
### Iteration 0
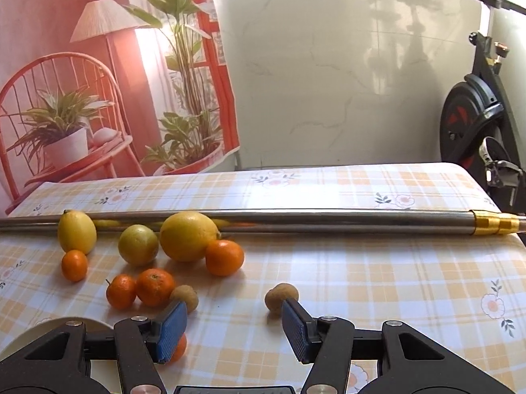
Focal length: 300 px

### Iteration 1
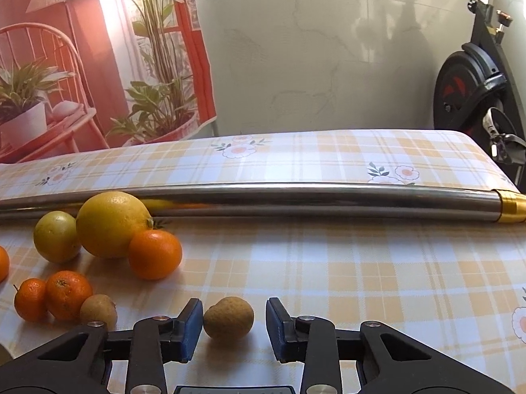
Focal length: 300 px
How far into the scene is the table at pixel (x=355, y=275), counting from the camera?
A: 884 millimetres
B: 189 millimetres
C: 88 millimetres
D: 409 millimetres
B: 189 millimetres
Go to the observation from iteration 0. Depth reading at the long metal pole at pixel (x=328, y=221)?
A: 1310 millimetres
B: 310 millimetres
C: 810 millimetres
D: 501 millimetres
B: 310 millimetres
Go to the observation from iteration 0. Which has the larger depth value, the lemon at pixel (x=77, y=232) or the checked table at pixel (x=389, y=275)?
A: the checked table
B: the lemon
B: the lemon
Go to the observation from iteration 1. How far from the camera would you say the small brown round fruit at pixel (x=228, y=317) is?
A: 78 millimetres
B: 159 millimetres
B: 159 millimetres
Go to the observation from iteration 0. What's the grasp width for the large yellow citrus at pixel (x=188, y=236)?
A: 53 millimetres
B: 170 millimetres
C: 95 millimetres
A: 53 millimetres
